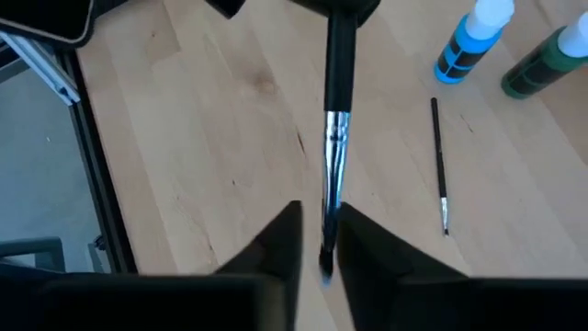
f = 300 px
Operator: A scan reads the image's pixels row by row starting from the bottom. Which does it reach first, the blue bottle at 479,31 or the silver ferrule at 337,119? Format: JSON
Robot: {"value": "the silver ferrule"}
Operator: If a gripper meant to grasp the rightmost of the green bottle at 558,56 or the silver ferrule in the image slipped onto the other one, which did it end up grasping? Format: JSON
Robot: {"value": "the silver ferrule"}
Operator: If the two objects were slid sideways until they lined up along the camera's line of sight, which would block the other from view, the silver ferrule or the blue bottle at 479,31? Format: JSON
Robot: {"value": "the silver ferrule"}
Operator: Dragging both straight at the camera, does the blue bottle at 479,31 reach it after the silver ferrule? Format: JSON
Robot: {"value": "yes"}
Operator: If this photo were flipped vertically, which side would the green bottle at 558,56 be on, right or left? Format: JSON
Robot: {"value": "right"}
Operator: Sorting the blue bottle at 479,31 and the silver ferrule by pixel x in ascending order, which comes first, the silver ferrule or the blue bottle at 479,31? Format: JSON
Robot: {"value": "the silver ferrule"}
